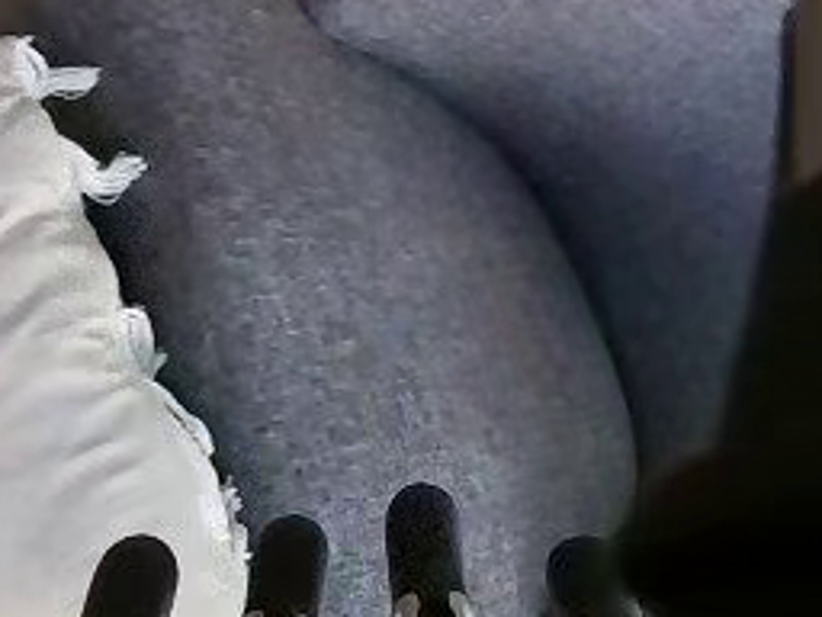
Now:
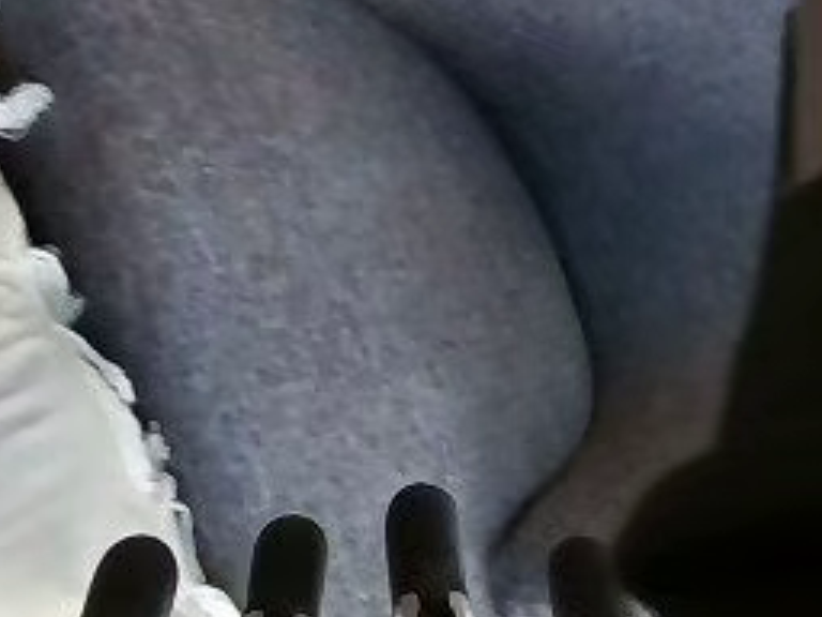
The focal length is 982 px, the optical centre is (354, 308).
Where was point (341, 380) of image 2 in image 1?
[405, 442]
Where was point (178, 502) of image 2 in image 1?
[250, 552]
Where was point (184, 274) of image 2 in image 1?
[263, 336]
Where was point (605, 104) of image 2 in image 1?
[650, 187]
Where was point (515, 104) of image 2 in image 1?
[563, 184]
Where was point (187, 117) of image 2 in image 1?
[270, 190]
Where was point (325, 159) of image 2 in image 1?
[391, 232]
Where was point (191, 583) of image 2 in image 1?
out of view
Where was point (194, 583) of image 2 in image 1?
out of view
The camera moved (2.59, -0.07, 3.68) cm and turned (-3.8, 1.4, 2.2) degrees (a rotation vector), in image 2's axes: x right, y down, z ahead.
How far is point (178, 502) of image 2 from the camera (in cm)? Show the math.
Same point in image 1: (250, 552)
Lens distortion: small
Corrected for the turn = (250, 552) rotated by (3.8, -1.4, -2.2) degrees = (235, 489)
Shift in x = 235 − 178 = 57 px
Pixels from centre = 235 − 354 = -119 px
Depth = (focal length × move right − pixels from centre × move ahead) / shift = (982 × 2.59 − (-119) × 3.68) / 57 = (2543.38 − (-437.92)) / 57 = 2981.3 / 57 = 52.3 cm
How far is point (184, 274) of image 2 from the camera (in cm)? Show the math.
Same point in image 1: (263, 336)
Lens distortion: small
Corrected for the turn = (263, 336) rotated by (3.8, -1.4, -2.2) degrees = (239, 275)
Shift in x = 239 − 184 = 55 px
Pixels from centre = 239 − 354 = -115 px
Depth = (focal length × move right − pixels from centre × move ahead) / shift = (982 × 2.59 − (-115) × 3.68) / 55 = (2543.38 − (-423.2)) / 55 = 2966.58 / 55 = 53.9 cm
